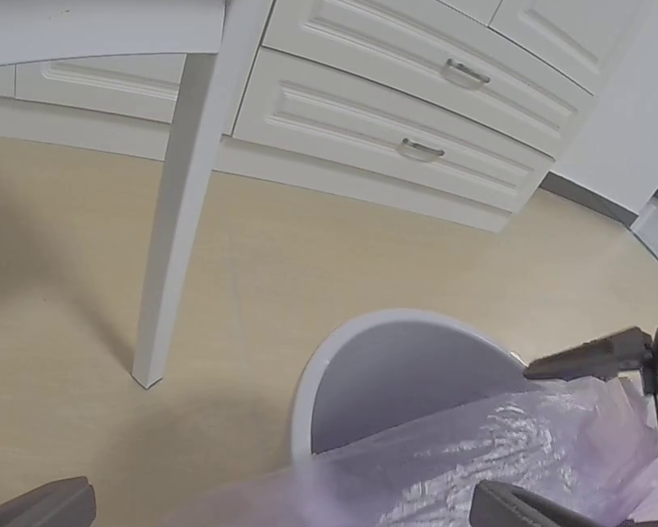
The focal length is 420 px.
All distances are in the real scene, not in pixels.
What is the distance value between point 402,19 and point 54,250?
2.228ft

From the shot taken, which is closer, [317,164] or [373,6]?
[373,6]

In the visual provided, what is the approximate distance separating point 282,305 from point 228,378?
6.30 inches

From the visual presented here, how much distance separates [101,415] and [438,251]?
0.757 meters

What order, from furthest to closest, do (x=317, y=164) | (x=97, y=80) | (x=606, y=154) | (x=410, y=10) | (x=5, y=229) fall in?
(x=606, y=154) → (x=317, y=164) → (x=410, y=10) → (x=97, y=80) → (x=5, y=229)

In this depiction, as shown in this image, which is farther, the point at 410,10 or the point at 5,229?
the point at 410,10

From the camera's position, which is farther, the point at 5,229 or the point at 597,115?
the point at 597,115

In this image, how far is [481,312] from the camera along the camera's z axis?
810 millimetres

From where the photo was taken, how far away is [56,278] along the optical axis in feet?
1.523

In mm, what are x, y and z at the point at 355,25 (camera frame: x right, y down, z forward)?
(52, -410, 669)

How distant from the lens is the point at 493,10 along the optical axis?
0.713 metres

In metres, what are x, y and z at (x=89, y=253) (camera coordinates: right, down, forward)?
(-0.329, -0.017, 0.520)

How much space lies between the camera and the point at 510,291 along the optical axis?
937 mm

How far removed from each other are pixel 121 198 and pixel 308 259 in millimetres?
333

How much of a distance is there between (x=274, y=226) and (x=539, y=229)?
3.406 feet

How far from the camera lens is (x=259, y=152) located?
81.7 cm

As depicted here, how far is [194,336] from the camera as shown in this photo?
0.495 metres

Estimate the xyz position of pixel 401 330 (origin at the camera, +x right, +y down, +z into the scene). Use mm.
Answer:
(49, 45, 282)

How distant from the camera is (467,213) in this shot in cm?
107.9

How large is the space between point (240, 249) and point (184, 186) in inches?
15.55

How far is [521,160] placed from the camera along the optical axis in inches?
38.79

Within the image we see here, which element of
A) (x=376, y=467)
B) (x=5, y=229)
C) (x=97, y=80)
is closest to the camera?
(x=376, y=467)

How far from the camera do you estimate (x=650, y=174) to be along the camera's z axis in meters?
2.031
